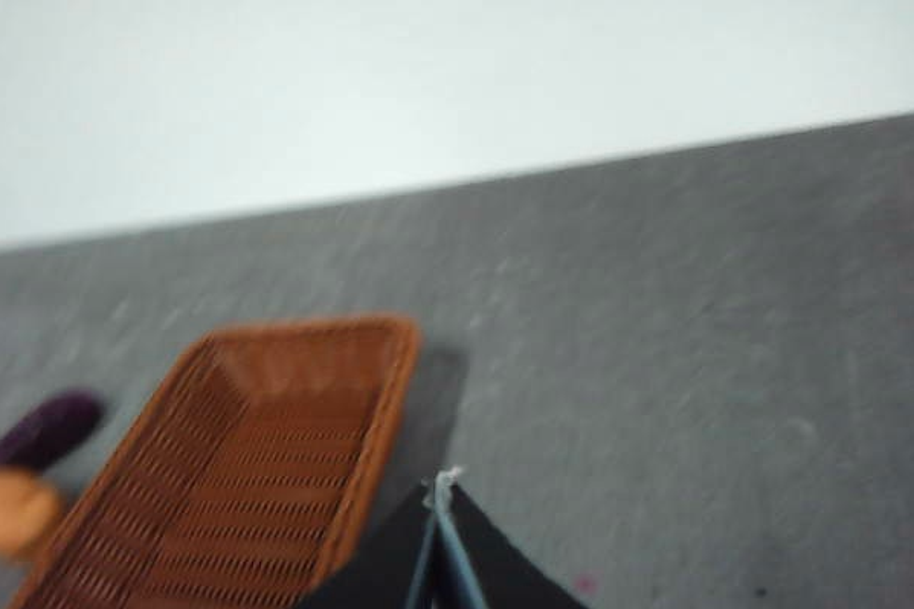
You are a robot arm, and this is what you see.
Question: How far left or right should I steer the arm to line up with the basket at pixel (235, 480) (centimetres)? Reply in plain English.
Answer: Relative to the jaws, the side-to-side position of the basket at pixel (235, 480) is 15.0 centimetres to the left.

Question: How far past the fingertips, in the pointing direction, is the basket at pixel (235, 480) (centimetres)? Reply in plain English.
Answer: The basket at pixel (235, 480) lies ahead of the gripper tips, along the gripper axis, by 31.5 centimetres.

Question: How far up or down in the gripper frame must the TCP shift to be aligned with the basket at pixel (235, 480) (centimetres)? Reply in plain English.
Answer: For the arm to point straight at the basket at pixel (235, 480), its up/down shift in gripper coordinates is 18.4 centimetres down.

